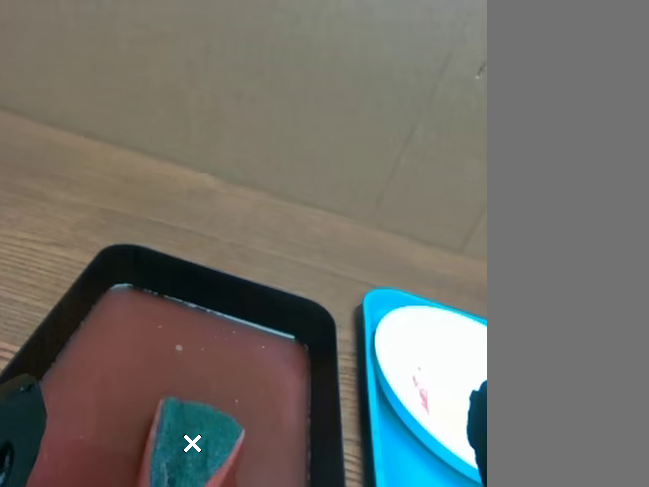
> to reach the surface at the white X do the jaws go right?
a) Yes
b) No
b) No
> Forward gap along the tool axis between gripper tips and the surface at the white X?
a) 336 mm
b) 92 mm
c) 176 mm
b) 92 mm
